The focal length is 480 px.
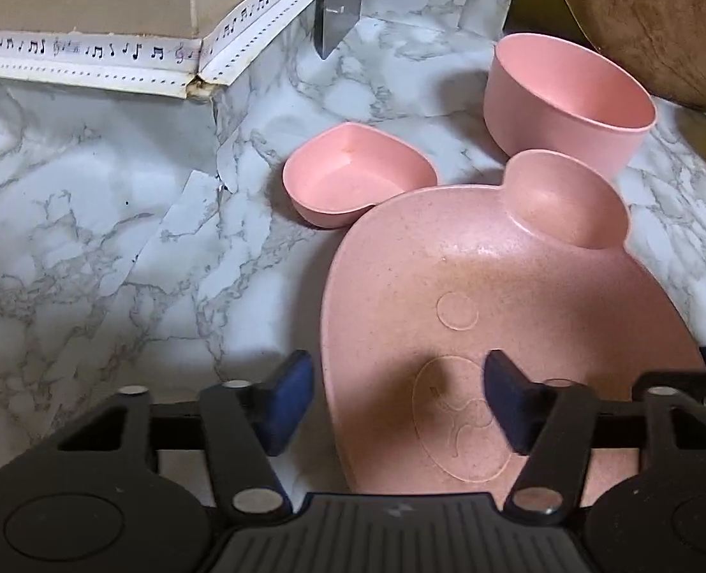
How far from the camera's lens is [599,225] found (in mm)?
221

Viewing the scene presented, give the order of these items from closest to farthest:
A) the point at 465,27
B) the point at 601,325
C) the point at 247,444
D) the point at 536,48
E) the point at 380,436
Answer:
the point at 247,444, the point at 380,436, the point at 601,325, the point at 536,48, the point at 465,27

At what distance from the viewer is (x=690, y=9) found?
11.51 inches

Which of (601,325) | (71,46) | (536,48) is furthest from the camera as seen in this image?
(536,48)

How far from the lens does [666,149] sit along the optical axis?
324 millimetres

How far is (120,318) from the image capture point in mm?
198

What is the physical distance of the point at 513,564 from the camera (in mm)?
49

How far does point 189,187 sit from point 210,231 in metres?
0.033

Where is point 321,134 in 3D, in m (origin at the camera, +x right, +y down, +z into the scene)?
(-0.017, -0.080, 0.246)

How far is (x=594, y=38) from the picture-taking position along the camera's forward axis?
347 mm

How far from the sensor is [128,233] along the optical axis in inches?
8.83

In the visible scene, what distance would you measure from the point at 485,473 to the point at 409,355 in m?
0.057

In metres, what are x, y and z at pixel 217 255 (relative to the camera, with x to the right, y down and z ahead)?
(-0.065, -0.014, 0.223)

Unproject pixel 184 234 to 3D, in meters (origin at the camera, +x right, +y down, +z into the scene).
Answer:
(-0.084, -0.024, 0.227)

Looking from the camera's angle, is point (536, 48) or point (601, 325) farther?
point (536, 48)

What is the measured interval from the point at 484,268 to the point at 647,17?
319 mm

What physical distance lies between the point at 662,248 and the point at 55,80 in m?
0.375

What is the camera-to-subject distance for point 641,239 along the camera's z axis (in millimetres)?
257

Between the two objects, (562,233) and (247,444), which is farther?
(562,233)

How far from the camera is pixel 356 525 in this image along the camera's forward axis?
0.059 metres

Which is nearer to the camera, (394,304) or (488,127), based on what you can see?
(394,304)

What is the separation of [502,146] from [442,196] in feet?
0.325

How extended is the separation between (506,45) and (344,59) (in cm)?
12.8
